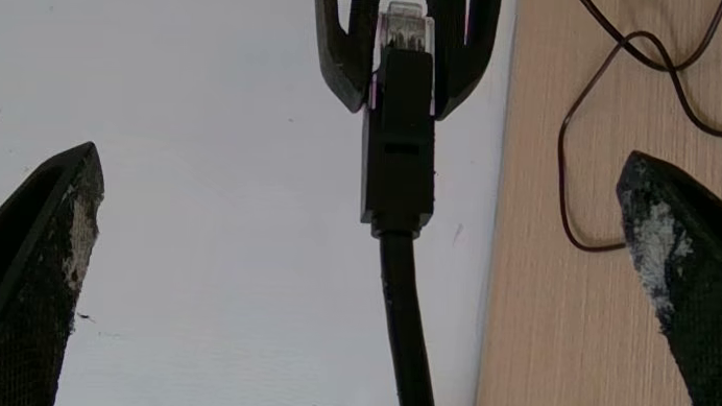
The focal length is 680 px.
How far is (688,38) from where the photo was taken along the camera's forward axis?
0.434m

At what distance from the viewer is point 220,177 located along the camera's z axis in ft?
1.518

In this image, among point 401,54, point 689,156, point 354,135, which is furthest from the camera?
point 354,135

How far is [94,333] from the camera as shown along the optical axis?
41.3 centimetres

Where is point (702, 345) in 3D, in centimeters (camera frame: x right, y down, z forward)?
(3.8, 1.6, 7.9)

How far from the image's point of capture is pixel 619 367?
41.9 centimetres

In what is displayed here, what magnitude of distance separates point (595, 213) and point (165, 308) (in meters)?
0.290

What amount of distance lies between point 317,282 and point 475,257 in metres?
0.136

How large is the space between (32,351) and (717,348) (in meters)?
0.072

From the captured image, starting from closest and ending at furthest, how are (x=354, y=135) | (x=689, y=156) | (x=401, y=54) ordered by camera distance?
(x=401, y=54)
(x=689, y=156)
(x=354, y=135)

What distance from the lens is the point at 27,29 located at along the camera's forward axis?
42.4cm

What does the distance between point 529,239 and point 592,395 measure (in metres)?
0.125

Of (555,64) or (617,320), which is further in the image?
(555,64)

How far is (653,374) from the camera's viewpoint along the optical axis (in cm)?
39.9

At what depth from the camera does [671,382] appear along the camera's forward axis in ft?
1.270

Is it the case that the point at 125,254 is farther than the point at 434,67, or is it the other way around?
the point at 125,254

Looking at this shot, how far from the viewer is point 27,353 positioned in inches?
2.55

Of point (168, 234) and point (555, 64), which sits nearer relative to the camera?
point (168, 234)

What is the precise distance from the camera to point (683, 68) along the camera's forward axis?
0.431 m

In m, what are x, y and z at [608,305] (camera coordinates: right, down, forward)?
(0.153, 0.064, 0.439)

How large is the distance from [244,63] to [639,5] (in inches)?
10.76

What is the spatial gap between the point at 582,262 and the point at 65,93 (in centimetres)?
35.7

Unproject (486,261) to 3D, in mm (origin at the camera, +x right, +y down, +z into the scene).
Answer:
(98, 46, 551)
